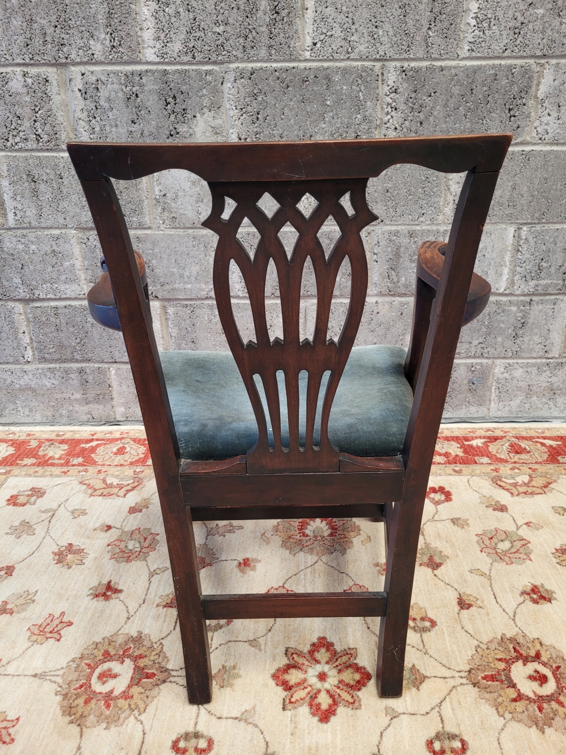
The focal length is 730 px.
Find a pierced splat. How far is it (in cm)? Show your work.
Pixel: (289, 350)
Endpoints: (291, 183), (294, 468)
Size in the image = √((294 - 291)² + (468 - 183)²) = 285 px
Actual size ≈ 41.3 cm
Distance = focal length × actual size / size in the image = 730 × 41.3 / 285 = 105.8 cm
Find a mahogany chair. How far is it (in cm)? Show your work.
Pixel: (294, 383)
Endpoints: (208, 700), (298, 143)
Size in the image = √((298 - 208)² + (700 - 143)²) = 564 px
Actual size ≈ 91.1 cm
Distance = focal length × actual size / size in the image = 730 × 91.1 / 564 = 117.9 cm
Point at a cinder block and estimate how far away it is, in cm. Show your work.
Pixel: (457, 99)
Endpoints: (384, 102), (530, 96)
Size in the image = √((530 - 384)² + (102 - 96)²) = 146 px
Actual size ≈ 40.2 cm
Distance = focal length × actual size / size in the image = 730 × 40.2 / 146 = 201.0 cm
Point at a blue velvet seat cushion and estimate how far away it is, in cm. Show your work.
Pixel: (234, 416)
Endpoints: (171, 405), (411, 405)
Size in the image = 411 - 171 = 240 px
Actual size ≈ 42.8 cm
Distance = focal length × actual size / size in the image = 730 × 42.8 / 240 = 130.2 cm
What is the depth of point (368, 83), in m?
1.979
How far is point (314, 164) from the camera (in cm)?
94.5
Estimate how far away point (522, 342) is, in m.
2.303
